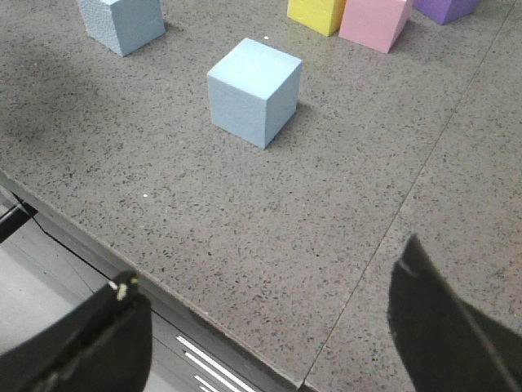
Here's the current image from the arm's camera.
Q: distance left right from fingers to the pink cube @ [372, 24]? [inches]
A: right: 4.6 inches
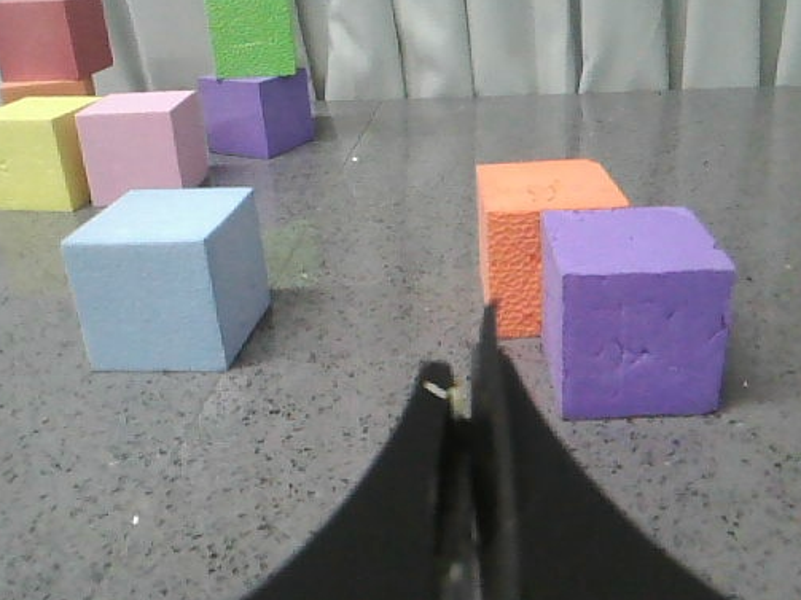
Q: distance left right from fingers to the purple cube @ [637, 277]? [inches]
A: right: 2.3 inches
